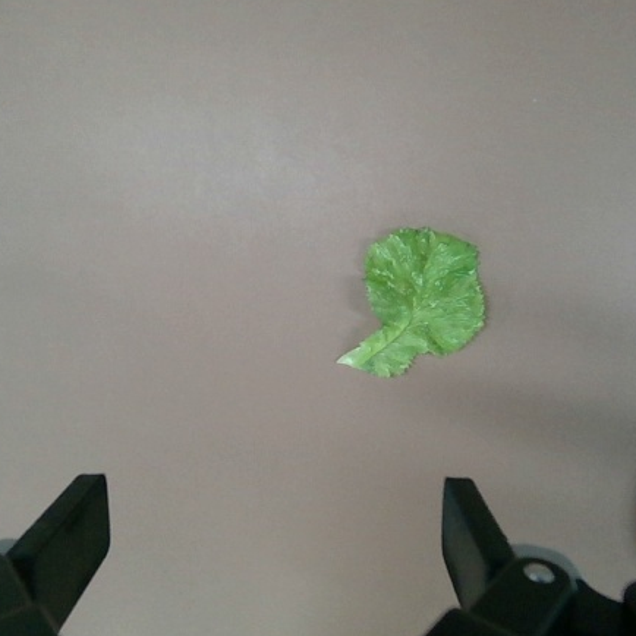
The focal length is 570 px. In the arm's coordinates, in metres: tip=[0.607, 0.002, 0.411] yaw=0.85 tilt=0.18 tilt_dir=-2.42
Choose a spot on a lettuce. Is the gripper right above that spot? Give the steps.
Lettuce: pixel (421, 273)
Where the gripper would land: (376, 329)
Offset right in the image ≈ 0.044 m
Offset up in the image ≈ 0.056 m
Image right, in the arm's axes = (cos(yaw), sin(yaw)) = (cos(0.85), sin(0.85)) = (0.660, 0.751)
Image up, in the arm's axes = (-sin(yaw), cos(yaw)) = (-0.751, 0.660)
Move = offset right * image right + offset up * image up = 0.044 * (0.660, 0.751) + 0.056 * (-0.751, 0.660) = (-0.013, 0.070) m
Target = tip + move = (0.607, 0.002) + (-0.013, 0.070) = (0.594, 0.072) m
Length of the move = sqrt((-0.013)^2 + 0.070^2) = 0.071 m
Lined up (within 0.02 m)? 0.071 >= 0.02, so no
